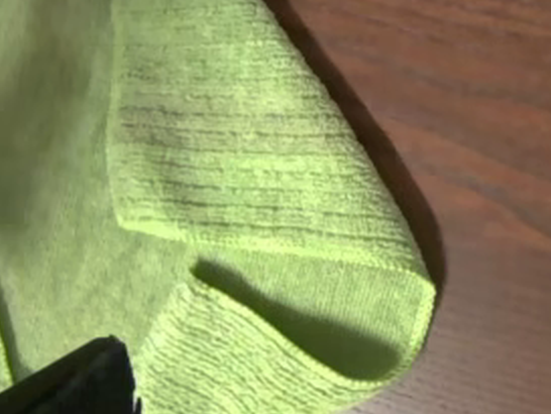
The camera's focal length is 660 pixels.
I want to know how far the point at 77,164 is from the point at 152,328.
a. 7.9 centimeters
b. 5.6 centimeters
a. 7.9 centimeters
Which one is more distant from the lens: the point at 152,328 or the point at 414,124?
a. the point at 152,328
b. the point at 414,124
a. the point at 152,328
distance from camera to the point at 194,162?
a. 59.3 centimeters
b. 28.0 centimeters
b. 28.0 centimeters
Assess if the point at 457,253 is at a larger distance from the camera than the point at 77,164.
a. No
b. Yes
a. No
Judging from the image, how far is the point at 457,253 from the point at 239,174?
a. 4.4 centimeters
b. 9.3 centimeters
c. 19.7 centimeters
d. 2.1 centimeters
b. 9.3 centimeters
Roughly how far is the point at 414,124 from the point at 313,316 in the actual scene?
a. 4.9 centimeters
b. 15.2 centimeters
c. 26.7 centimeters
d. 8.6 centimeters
d. 8.6 centimeters
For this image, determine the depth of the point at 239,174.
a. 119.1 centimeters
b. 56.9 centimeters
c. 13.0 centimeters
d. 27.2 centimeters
d. 27.2 centimeters
